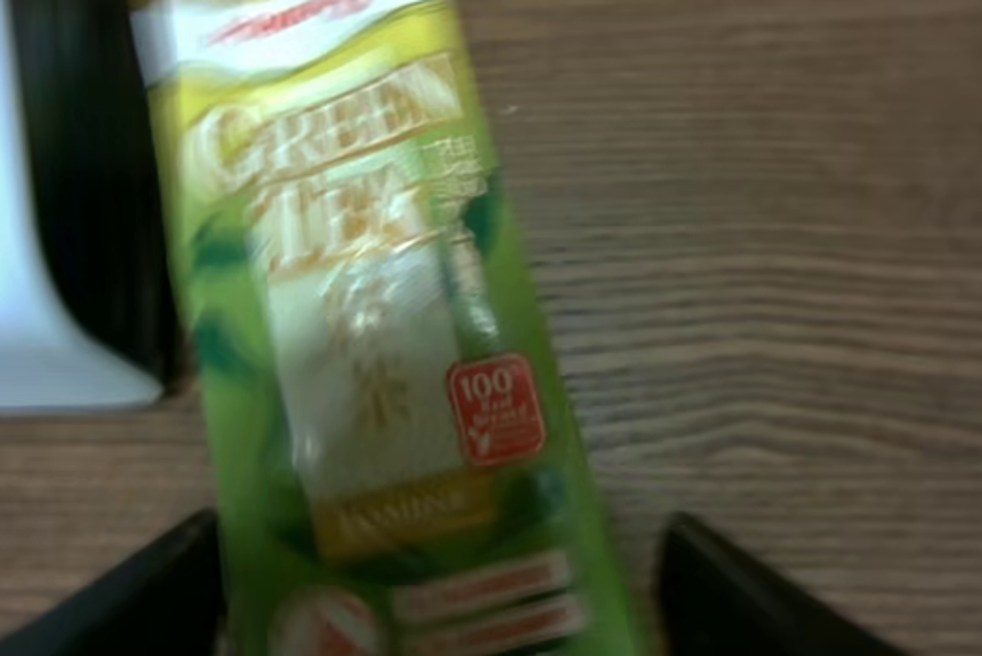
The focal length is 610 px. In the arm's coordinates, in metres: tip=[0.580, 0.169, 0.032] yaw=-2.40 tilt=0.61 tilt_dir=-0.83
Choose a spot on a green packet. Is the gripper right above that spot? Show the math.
Green packet: pixel (415, 537)
Going straight down, the gripper lands at: (439, 542)
Gap right in the image ≈ -0.003 m
Gap up in the image ≈ 0.003 m
Image right, in the arm's axes = (cos(yaw), sin(yaw)) = (cos(-2.40), sin(-2.40)) = (-0.737, -0.675)
Image up, in the arm's axes = (-sin(yaw), cos(yaw)) = (0.675, -0.737)
Move = gap right × image right + gap up × image up = -0.003 × (-0.737, -0.675) + 0.003 × (0.675, -0.737) = (0.004, 0.000) m
New position = tip + move = (0.580, 0.169) + (0.004, 0.000) = (0.584, 0.169) m
Distance to move = √(0.004² + 0.000²) = 0.004 m
Lined up (within 0.02 m)? 0.004 < 0.02, so yes
